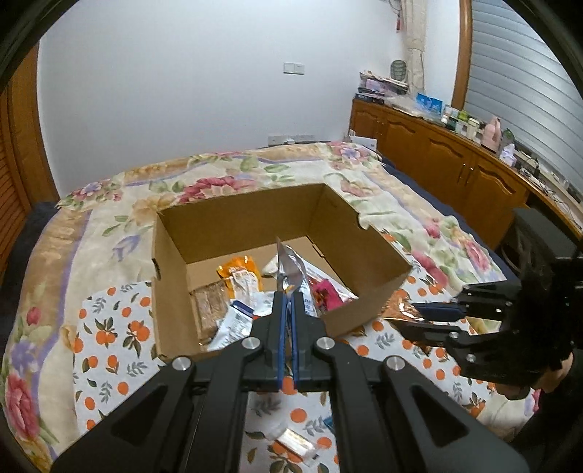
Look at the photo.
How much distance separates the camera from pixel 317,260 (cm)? The camera is 43.1 centimetres from pixel 317,260.
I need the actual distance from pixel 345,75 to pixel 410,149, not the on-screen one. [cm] It's about 86.4 centimetres.
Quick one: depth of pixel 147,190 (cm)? Somewhere near 64.0 centimetres.
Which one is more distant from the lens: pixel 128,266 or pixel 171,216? pixel 128,266
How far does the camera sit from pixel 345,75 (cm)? Roughly 147.7 centimetres from the viewpoint.
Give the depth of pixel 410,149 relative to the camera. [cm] 131.6 centimetres.
